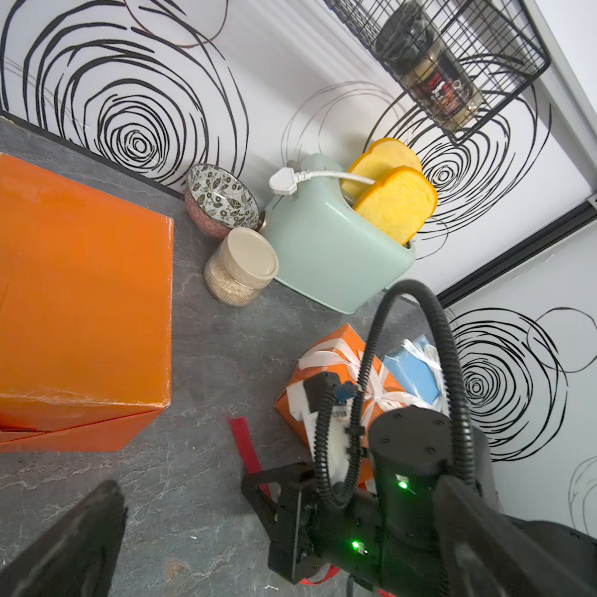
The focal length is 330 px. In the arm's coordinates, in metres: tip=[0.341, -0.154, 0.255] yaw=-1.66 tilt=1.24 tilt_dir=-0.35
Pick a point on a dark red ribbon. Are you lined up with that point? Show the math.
Dark red ribbon: at (245, 444)
Going straight down, the gripper lands at: (76, 554)
Offset right in the picture ≈ 0.140 m
Offset up in the picture ≈ 0.100 m
Picture right, in the arm's axes = (cos(yaw), sin(yaw)) = (cos(-1.66), sin(-1.66)) = (-0.089, -0.996)
Picture up, in the arm's axes = (-sin(yaw), cos(yaw)) = (0.996, -0.089)
Move = offset right * picture right + offset up * picture up = 0.140 * (-0.089, -0.996) + 0.100 * (0.996, -0.089) = (0.087, -0.148) m
Target = tip + move = (0.341, -0.154) + (0.087, -0.148) = (0.428, -0.302) m
Distance to move = sqrt(0.087^2 + (-0.148)^2) = 0.172 m
Lined up (within 0.02 m)? 0.172 >= 0.02, so no
